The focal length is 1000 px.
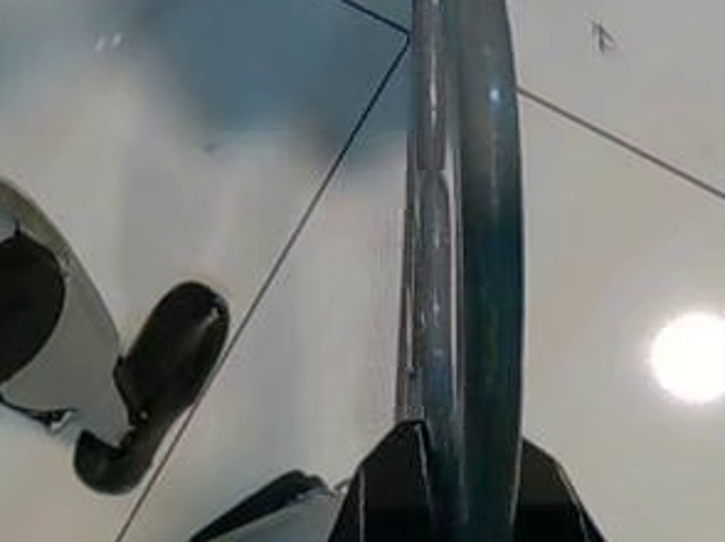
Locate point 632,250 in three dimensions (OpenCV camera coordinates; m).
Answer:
(0.206, -0.015, 0.750)

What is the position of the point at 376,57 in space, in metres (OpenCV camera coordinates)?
(0.012, -0.171, 0.805)

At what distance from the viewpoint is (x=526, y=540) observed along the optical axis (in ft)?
0.269

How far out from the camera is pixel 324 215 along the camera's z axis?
0.785 meters

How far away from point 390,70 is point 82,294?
364 mm

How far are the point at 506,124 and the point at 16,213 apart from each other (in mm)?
444

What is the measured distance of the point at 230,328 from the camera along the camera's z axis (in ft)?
2.581

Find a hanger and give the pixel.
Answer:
(454,227)

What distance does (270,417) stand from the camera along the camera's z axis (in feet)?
2.532

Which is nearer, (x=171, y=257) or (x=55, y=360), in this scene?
(x=55, y=360)

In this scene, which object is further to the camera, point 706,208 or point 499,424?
point 706,208

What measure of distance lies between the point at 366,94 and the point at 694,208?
10.65 inches

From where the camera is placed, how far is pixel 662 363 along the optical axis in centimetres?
73.8

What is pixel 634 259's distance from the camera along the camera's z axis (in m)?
0.749

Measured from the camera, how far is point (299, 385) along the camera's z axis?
77.1 centimetres

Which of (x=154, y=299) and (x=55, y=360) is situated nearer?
(x=55, y=360)

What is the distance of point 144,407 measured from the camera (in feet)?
2.473

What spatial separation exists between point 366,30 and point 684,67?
0.251m
